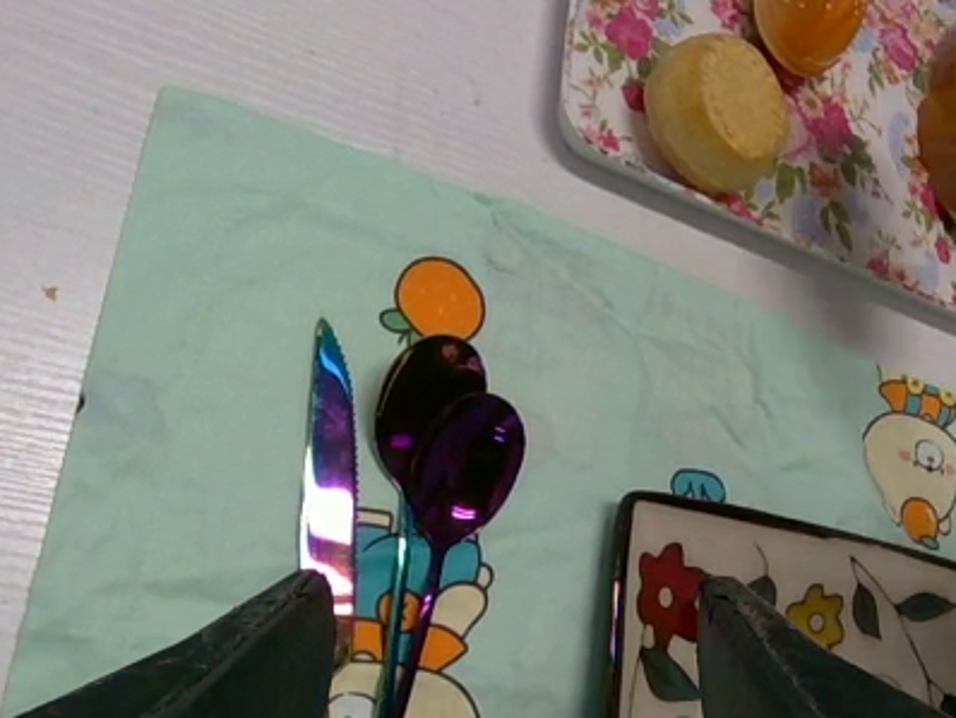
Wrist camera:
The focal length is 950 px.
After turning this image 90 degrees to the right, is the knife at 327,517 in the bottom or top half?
top
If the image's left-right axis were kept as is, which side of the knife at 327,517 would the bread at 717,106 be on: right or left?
right
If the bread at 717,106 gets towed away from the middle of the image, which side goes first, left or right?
right
